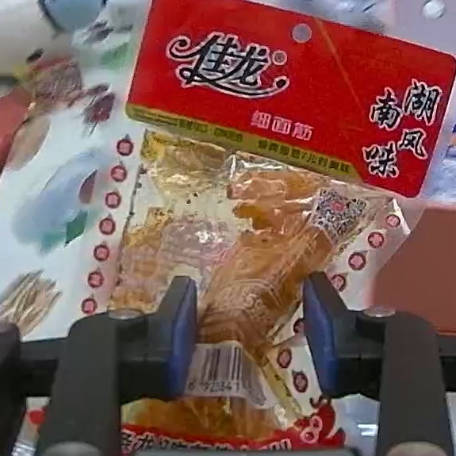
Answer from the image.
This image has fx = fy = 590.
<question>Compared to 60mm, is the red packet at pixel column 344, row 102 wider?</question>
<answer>no</answer>
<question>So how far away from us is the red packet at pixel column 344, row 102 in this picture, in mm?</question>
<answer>153</answer>
